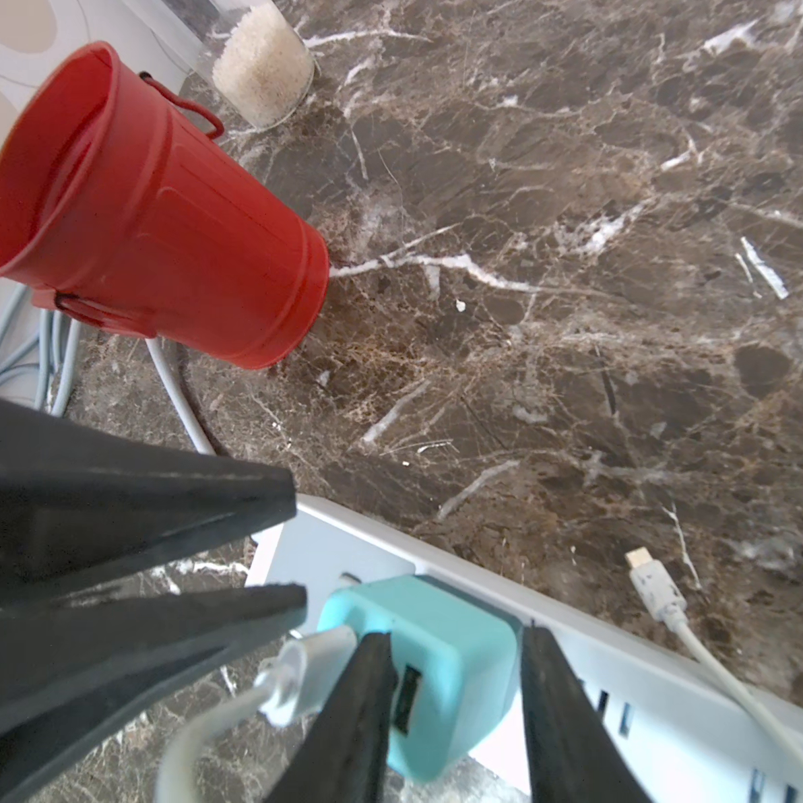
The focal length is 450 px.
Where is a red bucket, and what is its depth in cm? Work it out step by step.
Location: (147, 240)
Opposite edges: (94, 324), (216, 146)
Size in the image = √((216 - 94)² + (324 - 146)²) = 216 px
Physical size ≈ 8.9 cm
Distance = focal length × physical size / size in the image = 450 × 8.9 / 216 = 18.5 cm
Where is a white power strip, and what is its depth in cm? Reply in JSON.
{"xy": [690, 742], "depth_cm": 11.2}
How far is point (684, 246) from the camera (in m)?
0.175
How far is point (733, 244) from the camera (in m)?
0.167
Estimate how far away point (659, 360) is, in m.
0.168
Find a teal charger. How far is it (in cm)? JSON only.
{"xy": [453, 644], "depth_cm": 9.8}
